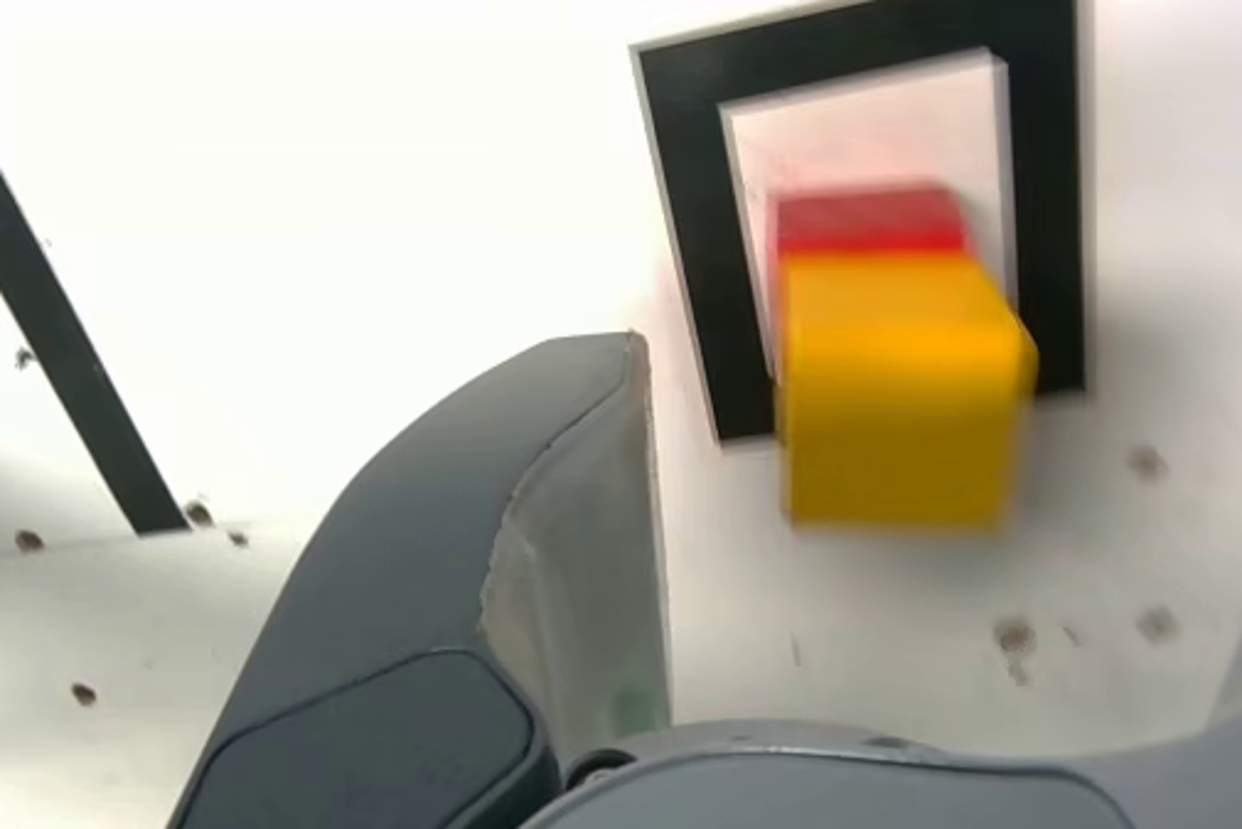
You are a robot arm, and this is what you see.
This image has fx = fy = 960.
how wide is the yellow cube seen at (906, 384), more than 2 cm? Yes.
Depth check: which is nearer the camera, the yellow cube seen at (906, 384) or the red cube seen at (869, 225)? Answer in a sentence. The yellow cube is nearer.
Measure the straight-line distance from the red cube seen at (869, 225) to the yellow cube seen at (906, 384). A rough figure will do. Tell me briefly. Roughly 5 cm in a straight line.
